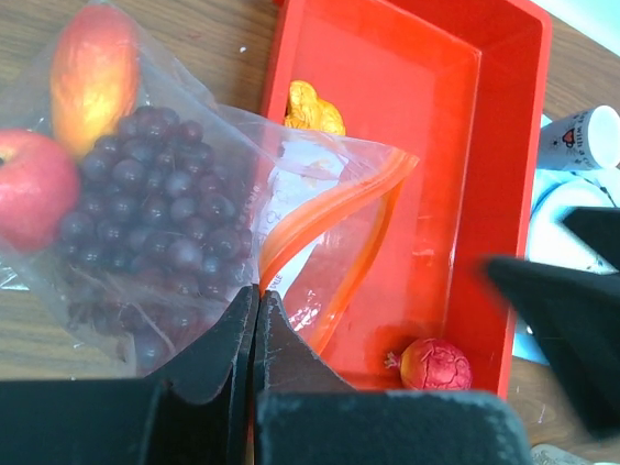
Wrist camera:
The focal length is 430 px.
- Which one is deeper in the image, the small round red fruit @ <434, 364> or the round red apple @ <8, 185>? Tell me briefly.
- The small round red fruit is the farther one.
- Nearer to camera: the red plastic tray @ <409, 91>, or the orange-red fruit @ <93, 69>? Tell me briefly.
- The nearer one is the orange-red fruit.
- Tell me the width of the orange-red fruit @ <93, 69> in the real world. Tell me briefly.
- Probably around 60 millimetres.
